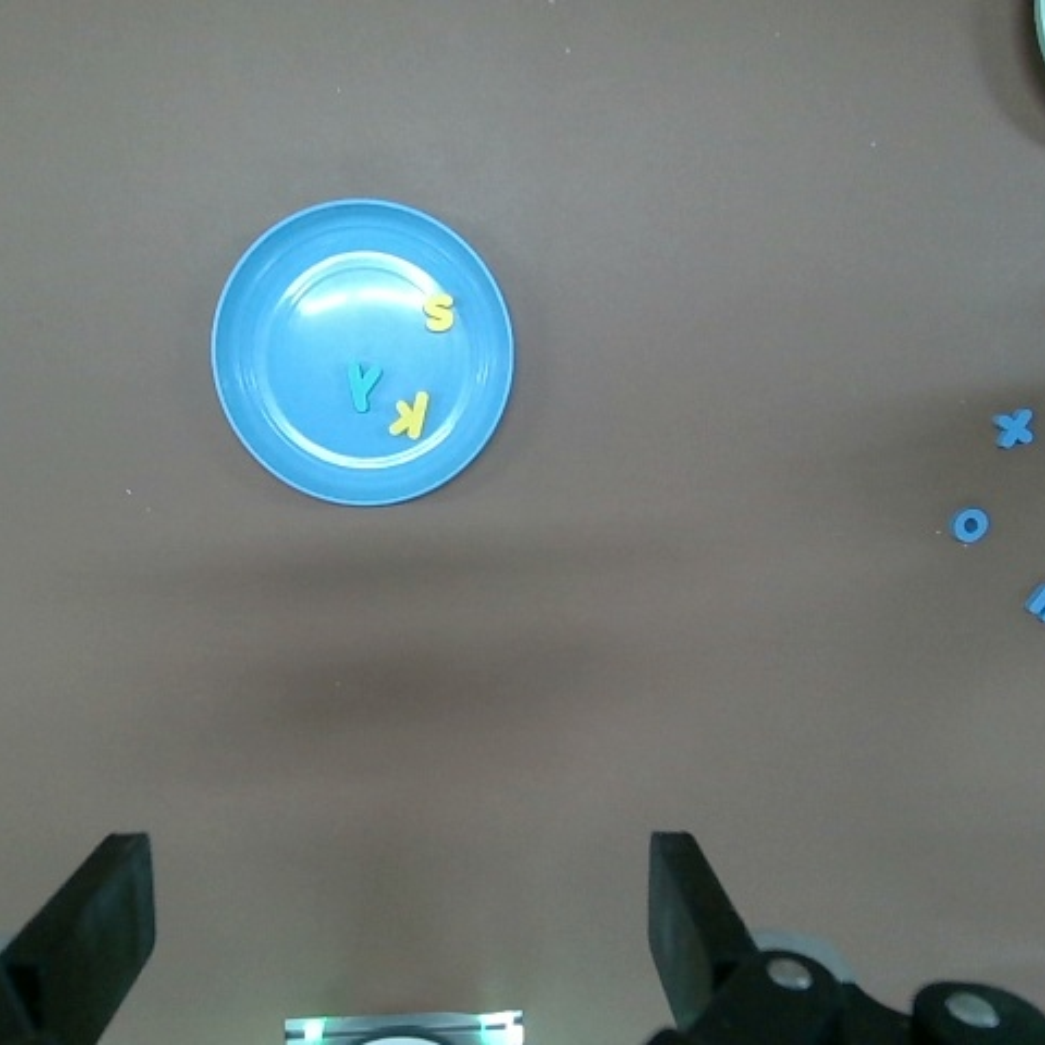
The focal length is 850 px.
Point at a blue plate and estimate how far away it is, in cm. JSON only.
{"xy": [360, 321], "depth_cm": 56.6}
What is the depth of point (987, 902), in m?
0.69
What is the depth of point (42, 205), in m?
0.55
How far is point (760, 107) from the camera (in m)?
0.55
